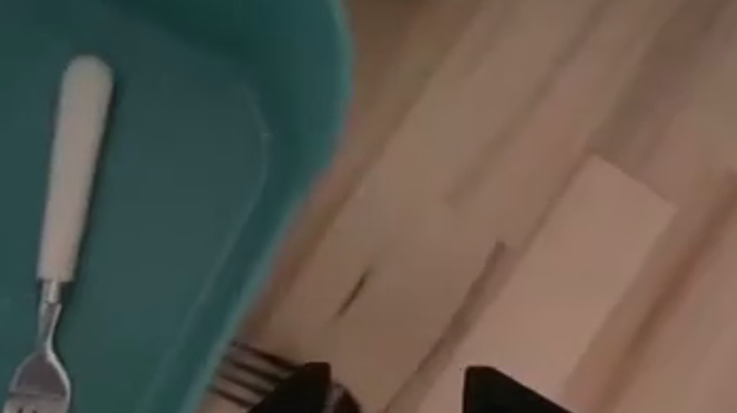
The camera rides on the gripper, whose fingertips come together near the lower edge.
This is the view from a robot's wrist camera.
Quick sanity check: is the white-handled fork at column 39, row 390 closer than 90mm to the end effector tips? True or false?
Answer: False
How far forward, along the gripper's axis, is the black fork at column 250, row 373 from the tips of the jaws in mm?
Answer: Roughly 143mm
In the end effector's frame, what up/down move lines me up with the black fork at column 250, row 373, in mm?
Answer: Down 68mm
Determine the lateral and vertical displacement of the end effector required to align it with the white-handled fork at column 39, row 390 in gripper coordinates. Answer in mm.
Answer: Left 129mm / down 72mm
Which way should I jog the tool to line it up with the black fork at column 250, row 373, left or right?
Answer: Left
